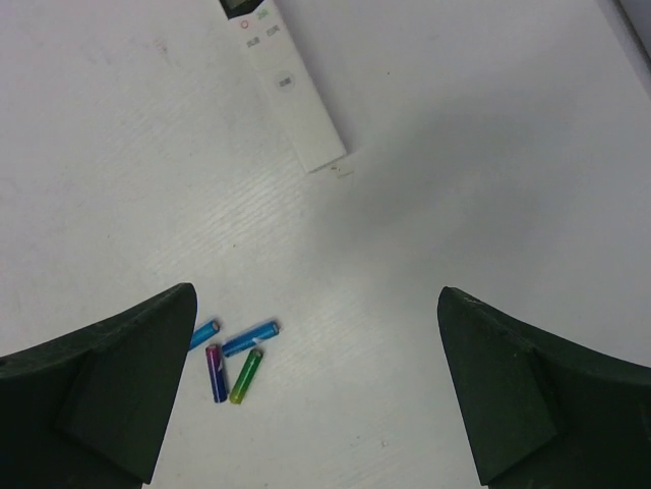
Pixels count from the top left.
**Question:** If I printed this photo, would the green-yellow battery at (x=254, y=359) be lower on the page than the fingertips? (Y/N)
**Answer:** Y

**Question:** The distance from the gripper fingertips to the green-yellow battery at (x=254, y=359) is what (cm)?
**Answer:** 16

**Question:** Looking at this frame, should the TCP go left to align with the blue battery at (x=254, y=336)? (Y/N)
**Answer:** Y

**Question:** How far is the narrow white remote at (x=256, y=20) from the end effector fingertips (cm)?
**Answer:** 19

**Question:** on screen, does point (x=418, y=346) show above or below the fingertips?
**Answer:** below

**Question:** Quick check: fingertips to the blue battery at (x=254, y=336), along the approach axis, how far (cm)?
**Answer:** 5

